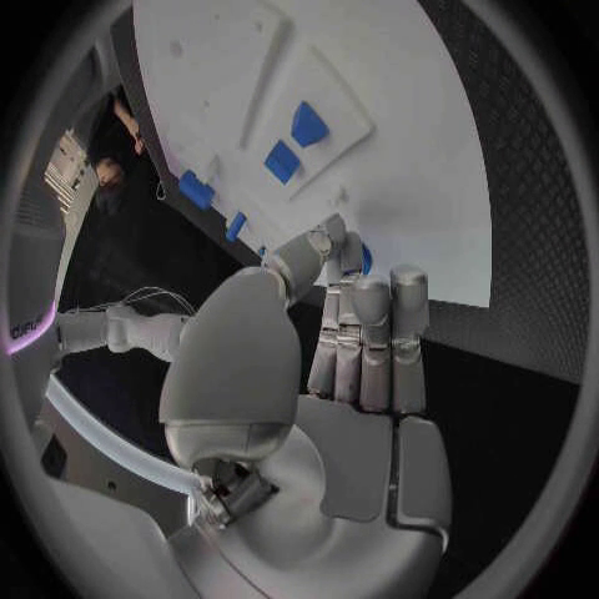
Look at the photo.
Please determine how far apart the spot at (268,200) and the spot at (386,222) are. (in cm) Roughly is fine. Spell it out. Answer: Fourteen centimetres
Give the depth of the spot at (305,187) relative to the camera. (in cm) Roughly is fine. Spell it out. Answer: Fifteen centimetres
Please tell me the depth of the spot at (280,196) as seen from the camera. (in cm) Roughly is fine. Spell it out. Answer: Seventeen centimetres
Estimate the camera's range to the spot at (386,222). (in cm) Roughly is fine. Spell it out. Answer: Thirteen centimetres
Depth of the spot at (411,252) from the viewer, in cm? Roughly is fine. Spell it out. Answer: Thirteen centimetres
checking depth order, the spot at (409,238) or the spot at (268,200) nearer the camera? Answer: The spot at (409,238)
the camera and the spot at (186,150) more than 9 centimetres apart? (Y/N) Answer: Y
